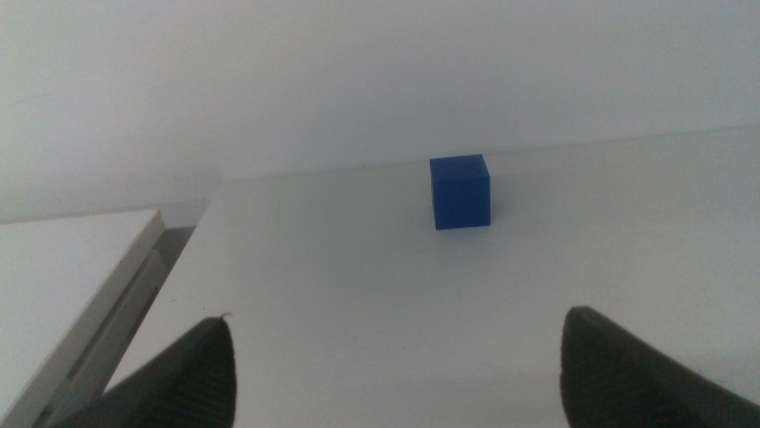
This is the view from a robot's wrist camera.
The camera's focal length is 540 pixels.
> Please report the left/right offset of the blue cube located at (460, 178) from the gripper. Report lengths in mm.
68 mm right
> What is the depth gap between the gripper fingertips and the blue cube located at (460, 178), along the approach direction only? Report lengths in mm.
359 mm
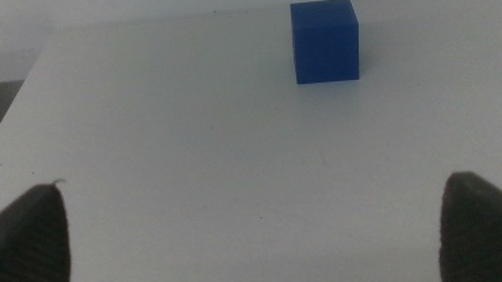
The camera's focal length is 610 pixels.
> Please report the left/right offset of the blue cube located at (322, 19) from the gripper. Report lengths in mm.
68 mm right
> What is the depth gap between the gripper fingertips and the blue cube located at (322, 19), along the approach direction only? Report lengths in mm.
371 mm
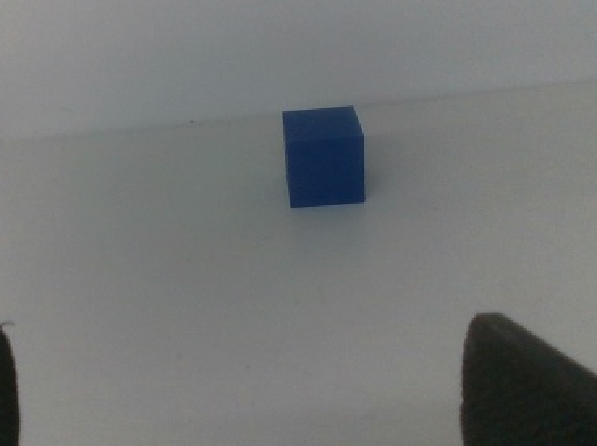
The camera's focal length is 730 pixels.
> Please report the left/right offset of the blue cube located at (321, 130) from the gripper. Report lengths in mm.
68 mm right
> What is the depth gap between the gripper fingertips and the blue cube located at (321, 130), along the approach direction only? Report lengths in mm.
371 mm
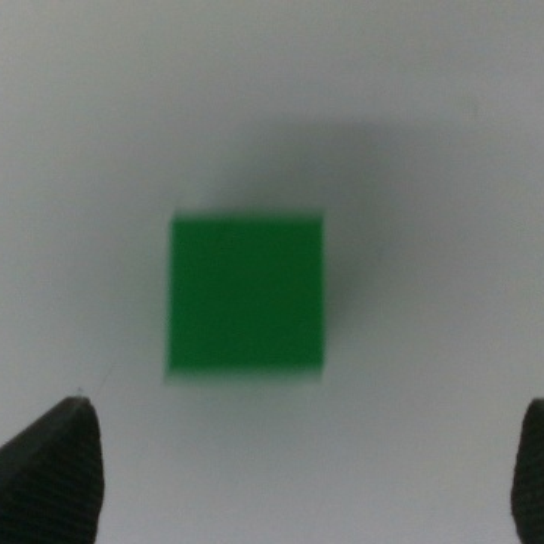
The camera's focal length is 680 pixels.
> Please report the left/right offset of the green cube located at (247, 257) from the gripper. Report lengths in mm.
13 mm left
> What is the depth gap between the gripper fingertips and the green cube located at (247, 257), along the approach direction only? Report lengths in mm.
101 mm
